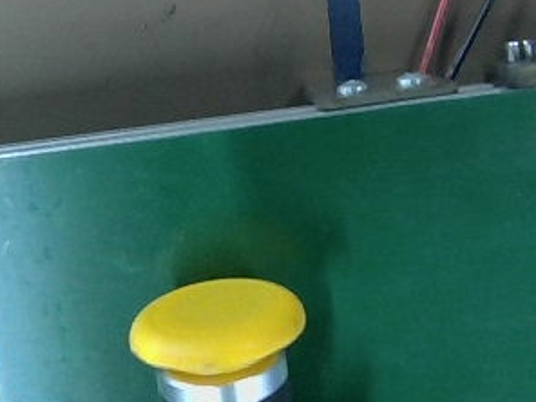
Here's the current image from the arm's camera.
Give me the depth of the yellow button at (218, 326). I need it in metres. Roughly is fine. 0.19 metres
